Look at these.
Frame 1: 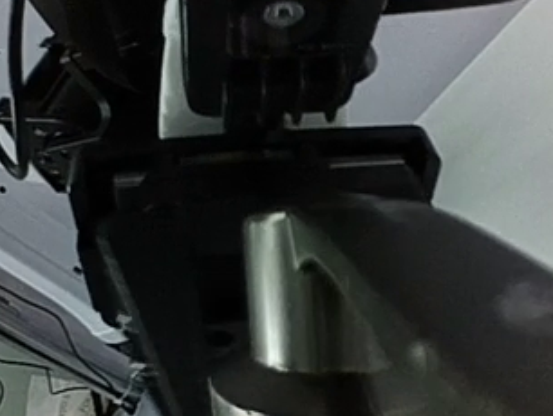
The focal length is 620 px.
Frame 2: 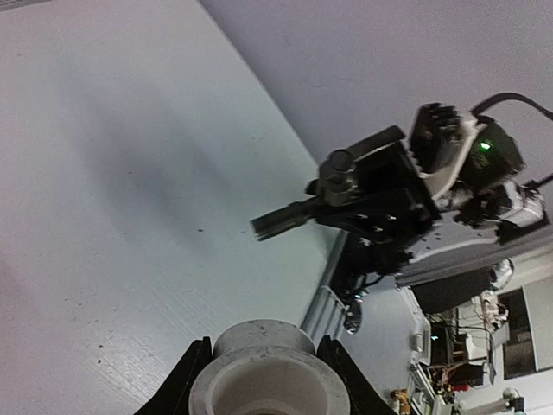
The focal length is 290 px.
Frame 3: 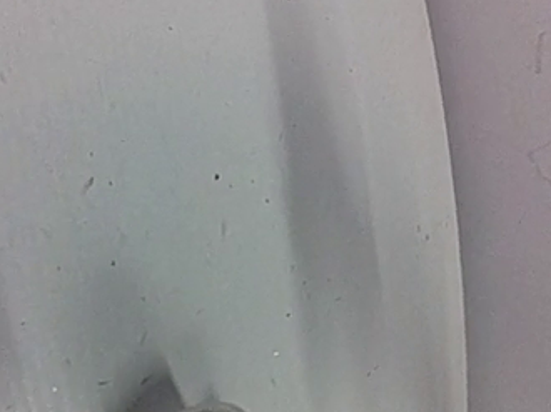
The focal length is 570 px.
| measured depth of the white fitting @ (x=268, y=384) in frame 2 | 0.065 m |
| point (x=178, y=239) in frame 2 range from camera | 0.372 m |
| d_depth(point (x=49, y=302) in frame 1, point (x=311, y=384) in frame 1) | 0.682 m |
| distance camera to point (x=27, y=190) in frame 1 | 0.459 m |
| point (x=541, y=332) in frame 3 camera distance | 0.584 m |
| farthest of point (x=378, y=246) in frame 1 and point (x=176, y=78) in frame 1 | point (x=176, y=78) in frame 1 |
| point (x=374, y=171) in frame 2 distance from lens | 0.235 m |
